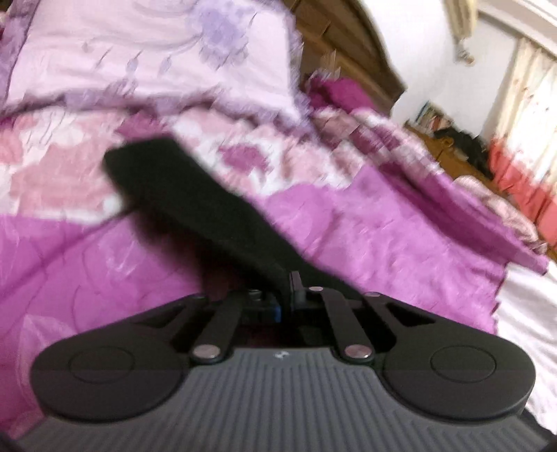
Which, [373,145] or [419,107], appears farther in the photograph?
[419,107]

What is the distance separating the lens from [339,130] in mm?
698

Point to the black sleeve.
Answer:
[208, 216]

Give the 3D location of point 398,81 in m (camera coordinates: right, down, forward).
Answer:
(0.798, -0.919, 1.484)

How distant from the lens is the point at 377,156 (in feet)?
2.134

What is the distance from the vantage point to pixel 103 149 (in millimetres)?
213

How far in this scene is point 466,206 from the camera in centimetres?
50.9

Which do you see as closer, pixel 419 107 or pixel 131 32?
pixel 131 32

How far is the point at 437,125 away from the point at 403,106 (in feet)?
1.745

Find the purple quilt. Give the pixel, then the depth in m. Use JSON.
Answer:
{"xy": [383, 236], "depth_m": 0.332}

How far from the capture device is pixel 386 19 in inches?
43.88

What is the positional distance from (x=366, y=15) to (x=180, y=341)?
139.4 centimetres

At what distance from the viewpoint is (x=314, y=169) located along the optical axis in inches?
19.45

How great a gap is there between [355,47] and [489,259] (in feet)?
3.741

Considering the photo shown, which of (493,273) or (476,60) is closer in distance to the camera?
(493,273)

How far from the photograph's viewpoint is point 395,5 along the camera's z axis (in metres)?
1.074

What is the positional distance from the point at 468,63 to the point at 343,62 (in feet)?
7.040

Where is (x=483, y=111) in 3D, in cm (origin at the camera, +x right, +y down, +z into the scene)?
(203.3, -104.3, 187.5)

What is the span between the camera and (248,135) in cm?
42.9
